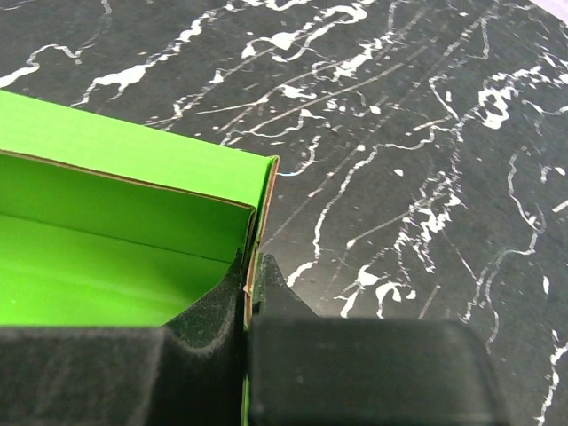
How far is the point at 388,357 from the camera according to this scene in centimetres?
3.1

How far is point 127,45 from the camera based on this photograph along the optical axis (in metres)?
0.23

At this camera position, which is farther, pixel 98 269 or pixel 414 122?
pixel 414 122

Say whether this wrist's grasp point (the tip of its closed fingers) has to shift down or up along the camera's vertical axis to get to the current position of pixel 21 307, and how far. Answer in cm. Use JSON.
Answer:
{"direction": "down", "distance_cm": 1.8}

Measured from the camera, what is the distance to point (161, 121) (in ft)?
0.69

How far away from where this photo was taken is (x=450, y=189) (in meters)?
0.23

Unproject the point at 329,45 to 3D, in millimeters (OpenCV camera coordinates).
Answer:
(32, -118, 273)

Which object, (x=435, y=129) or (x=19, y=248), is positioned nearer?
(x=19, y=248)

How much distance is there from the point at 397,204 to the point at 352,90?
0.09 m

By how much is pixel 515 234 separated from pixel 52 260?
0.800ft

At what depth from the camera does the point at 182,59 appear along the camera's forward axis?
0.23 metres

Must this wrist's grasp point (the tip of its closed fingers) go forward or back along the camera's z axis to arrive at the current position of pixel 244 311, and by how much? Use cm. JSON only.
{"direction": "back", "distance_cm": 5.8}

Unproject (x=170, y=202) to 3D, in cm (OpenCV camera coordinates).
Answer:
(-3.8, -0.3, 12.8)

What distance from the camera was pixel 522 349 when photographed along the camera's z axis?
194 mm

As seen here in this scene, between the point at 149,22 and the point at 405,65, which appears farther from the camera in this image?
the point at 405,65

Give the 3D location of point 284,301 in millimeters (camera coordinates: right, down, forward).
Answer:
(0, 21, 94)

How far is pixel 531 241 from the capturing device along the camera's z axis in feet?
0.75

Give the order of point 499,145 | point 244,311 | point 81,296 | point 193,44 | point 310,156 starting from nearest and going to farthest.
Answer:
point 244,311, point 81,296, point 310,156, point 193,44, point 499,145

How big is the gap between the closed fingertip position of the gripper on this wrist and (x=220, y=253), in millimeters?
18

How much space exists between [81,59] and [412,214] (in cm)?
20.8

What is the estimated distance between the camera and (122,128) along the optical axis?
0.10 meters

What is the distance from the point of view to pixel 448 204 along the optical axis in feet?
0.75

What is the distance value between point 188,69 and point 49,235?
0.13 m

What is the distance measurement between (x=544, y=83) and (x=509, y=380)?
9.74 inches

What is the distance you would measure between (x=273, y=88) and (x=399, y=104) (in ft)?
0.28

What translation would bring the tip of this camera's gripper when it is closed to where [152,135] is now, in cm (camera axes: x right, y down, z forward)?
(-2.5, -4.0, -4.4)

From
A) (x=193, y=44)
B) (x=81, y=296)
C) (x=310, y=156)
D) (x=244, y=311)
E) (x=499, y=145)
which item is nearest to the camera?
(x=244, y=311)
